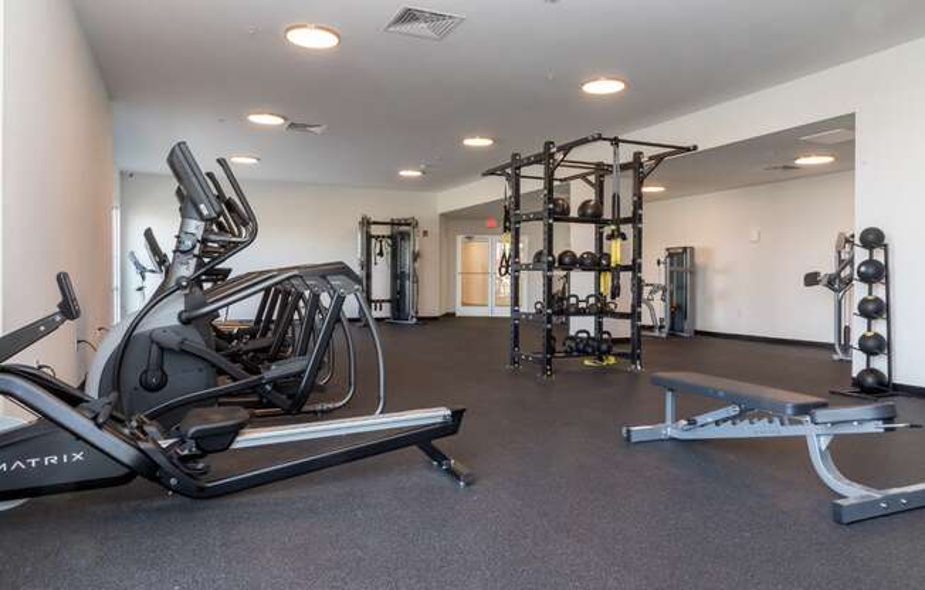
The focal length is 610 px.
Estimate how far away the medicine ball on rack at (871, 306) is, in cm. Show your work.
Edges: (856, 307), (886, 307)
Actual size ≈ 21.3 cm
Size in the image = 886 − 856 = 30 px
Depth = focal length × actual size ÷ size in the image = 610 × 21.3 ÷ 30 = 433.1 cm
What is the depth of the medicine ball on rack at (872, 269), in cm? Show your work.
Edges: (856, 271), (885, 271)
Actual size ≈ 21.2 cm
Size in the image = 885 − 856 = 29 px
Depth = focal length × actual size ÷ size in the image = 610 × 21.2 ÷ 29 = 445.9 cm
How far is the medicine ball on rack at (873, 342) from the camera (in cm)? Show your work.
Edges: (857, 343), (886, 343)
Actual size ≈ 21.1 cm
Size in the image = 886 − 857 = 29 px
Depth = focal length × actual size ÷ size in the image = 610 × 21.1 ÷ 29 = 443.8 cm
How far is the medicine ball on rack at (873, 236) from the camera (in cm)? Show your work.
Edges: (858, 238), (885, 238)
Actual size ≈ 19.3 cm
Size in the image = 885 − 858 = 27 px
Depth = focal length × actual size ÷ size in the image = 610 × 19.3 ÷ 27 = 436.0 cm
